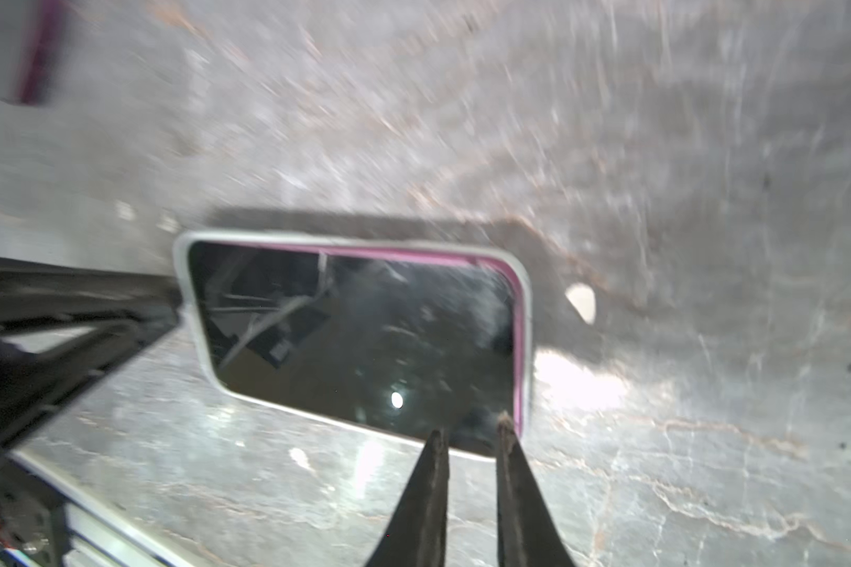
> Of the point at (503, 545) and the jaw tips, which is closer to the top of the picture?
The jaw tips are closer to the top edge than the point at (503, 545).
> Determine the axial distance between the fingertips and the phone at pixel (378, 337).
4.4 cm forward.
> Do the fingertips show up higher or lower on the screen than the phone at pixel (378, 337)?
In the image, the fingertips appear lower than the phone at pixel (378, 337).
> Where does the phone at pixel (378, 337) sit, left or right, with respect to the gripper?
That's left.
